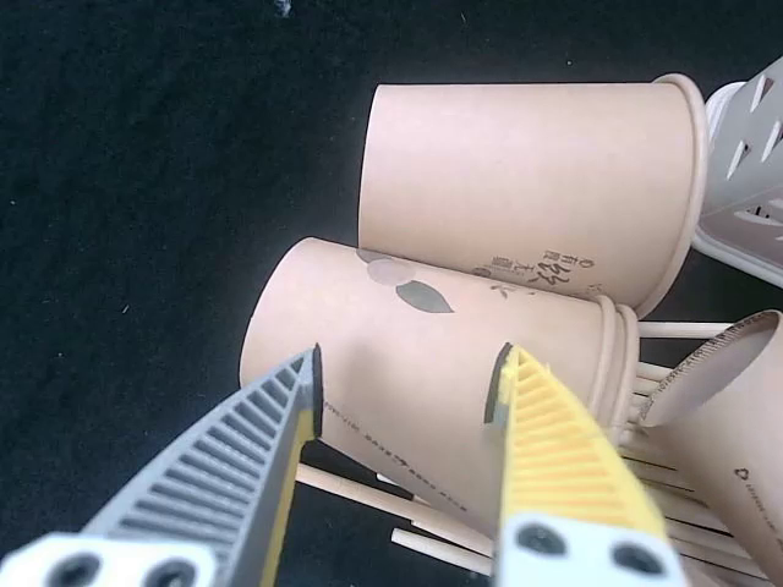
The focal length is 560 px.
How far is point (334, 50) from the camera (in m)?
0.215
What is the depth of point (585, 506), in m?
0.083
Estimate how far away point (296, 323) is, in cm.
15.4
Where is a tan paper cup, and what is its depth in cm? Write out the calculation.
Pixel: (564, 188)
Edges: (365, 159), (701, 200)
Span in pixels = √((701 - 365)² + (200 - 159)²) = 338 px
Real span ≈ 9.0 cm
Depth = focal length · real span / span in pixels = 560 · 9.0 / 338 = 14.9 cm
